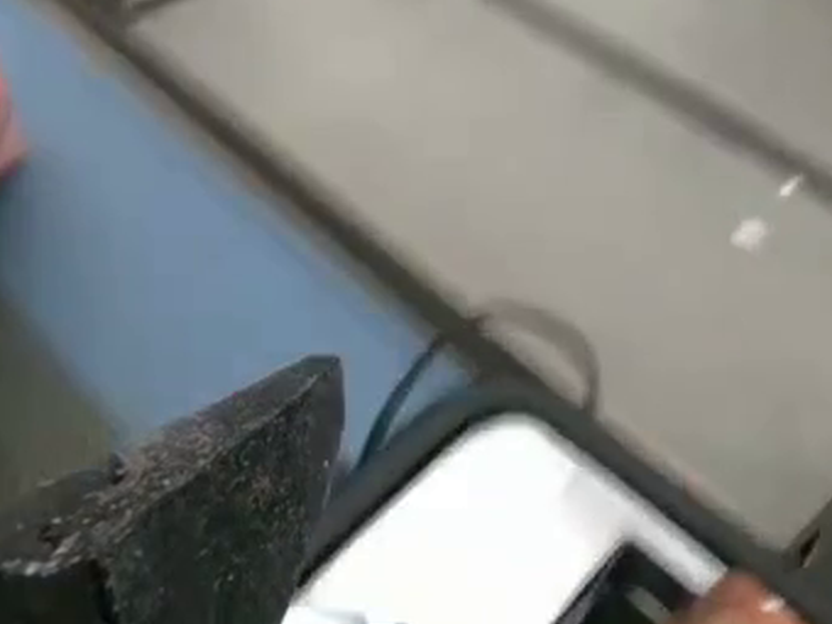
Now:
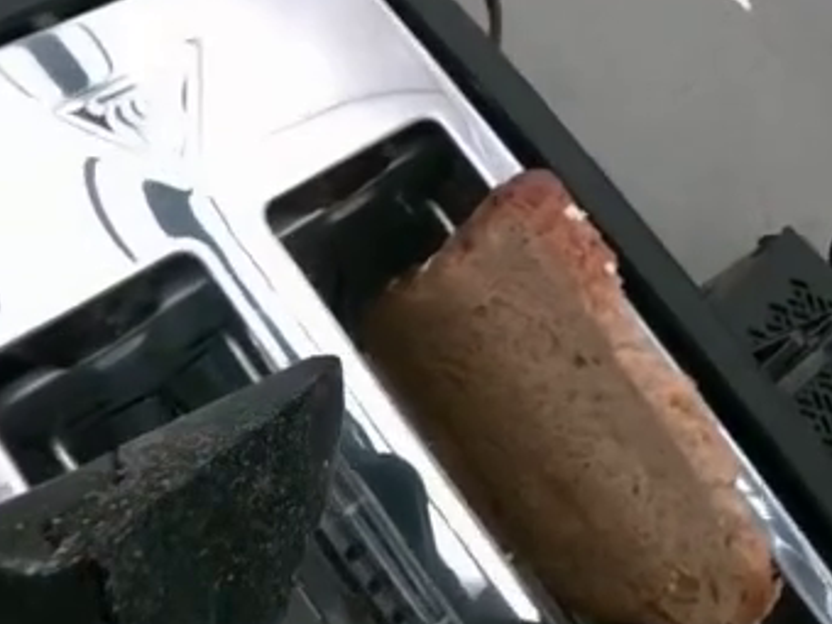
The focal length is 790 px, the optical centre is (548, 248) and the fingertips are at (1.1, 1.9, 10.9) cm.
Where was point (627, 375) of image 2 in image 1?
out of view
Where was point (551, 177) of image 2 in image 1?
[749, 578]
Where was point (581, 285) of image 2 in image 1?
out of view
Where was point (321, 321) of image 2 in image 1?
out of view
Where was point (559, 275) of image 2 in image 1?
out of view
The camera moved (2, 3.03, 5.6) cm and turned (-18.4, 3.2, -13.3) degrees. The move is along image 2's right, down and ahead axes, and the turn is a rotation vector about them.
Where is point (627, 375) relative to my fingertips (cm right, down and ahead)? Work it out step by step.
Same point in image 1: out of view, so can't triangulate
Estimated depth: about 12.2 cm
Right of the camera = (x - centre x) * depth / focal length = (627 - 548) * 12.2 / 790 = 1.2 cm
Down from the camera = (y - centre y) * depth / focal length = (375 - 248) * 12.2 / 790 = 2.0 cm
Offset = (right, down, depth) - fingertips = (1.2, 2.0, 12.2) - (1.1, 1.9, 10.9) = (0.1, 0.1, 1.3) cm
Between the fingers? maybe
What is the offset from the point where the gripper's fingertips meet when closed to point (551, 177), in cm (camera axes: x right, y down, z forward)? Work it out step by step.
Same point in image 1: (749, 578)
Lens distortion: small
Corrected for the turn = (749, 578) rotated by (18.4, -3.2, 13.3) degrees = (643, 335)
Shift in y = 335 - 177 = 158 px
Pixels from centre = 335 - 248 = 87 px
Depth = (focal length * move down - pixels from centre * move ahead) / shift = (790 * 3.03 - 87 * 5.6) / 158 = (2393.7 - 487.2) / 158 = 1906.5 / 158 = 12.1 cm
Right of the camera = (x - centre x) * depth / focal length = (551 - 548) * 12.1 / 790 = 0.0 cm
Down from the camera = (y - centre y) * depth / focal length = (177 - 248) * 12.1 / 790 = -1.1 cm
Offset = (right, down, depth) - fingertips = (0.0, -1.1, 12.1) - (1.1, 1.9, 10.9) = (-1.1, -3.0, 1.2) cm
Between the fingers? no
